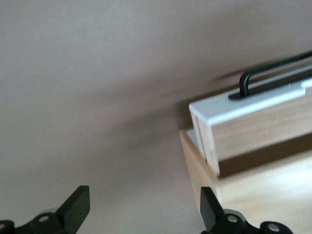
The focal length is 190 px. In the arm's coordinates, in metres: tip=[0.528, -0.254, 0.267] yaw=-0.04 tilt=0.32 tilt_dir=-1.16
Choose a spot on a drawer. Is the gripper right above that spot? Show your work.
Drawer: at (244, 104)
Going straight down, the gripper lands at: (134, 102)
Error right in the image ≈ 0.147 m
Error up in the image ≈ 0.039 m
Image right, in the arm's axes = (cos(yaw), sin(yaw)) = (cos(-0.04), sin(-0.04)) = (0.999, -0.040)
Image up, in the arm's axes = (-sin(yaw), cos(yaw)) = (0.040, 0.999)
Move = error right × image right + error up × image up = 0.147 × (0.999, -0.040) + 0.039 × (0.040, 0.999) = (0.148, 0.033) m
Goal = tip + move = (0.528, -0.254) + (0.148, 0.033) = (0.676, -0.221) m
Length of the move = √(0.148² + 0.033²) = 0.152 m
Lined up (within 0.02 m)? 0.152 ≥ 0.02, so no
